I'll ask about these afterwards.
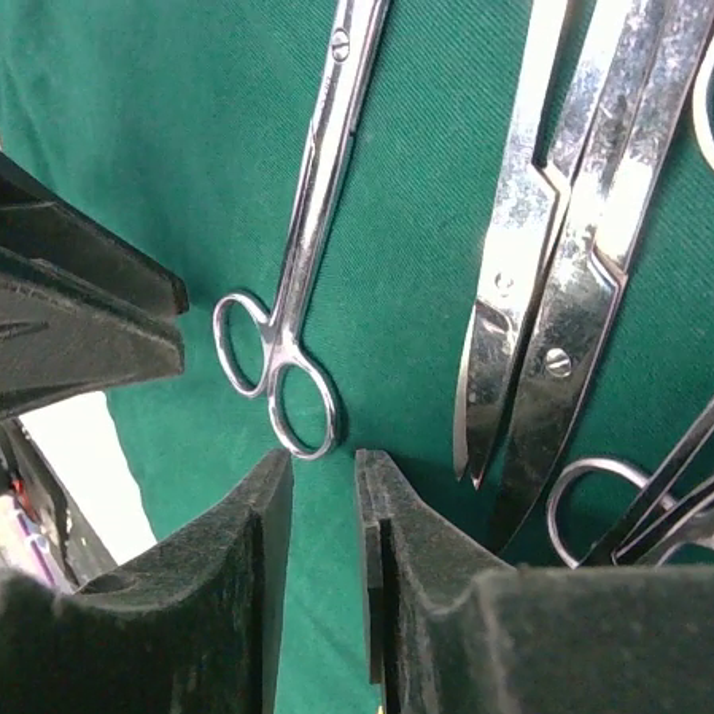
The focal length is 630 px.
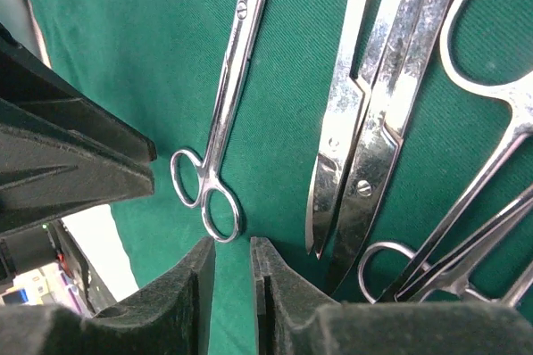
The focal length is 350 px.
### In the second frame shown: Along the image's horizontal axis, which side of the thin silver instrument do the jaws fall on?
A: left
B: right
A

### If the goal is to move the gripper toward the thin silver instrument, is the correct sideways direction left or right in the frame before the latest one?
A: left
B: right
B

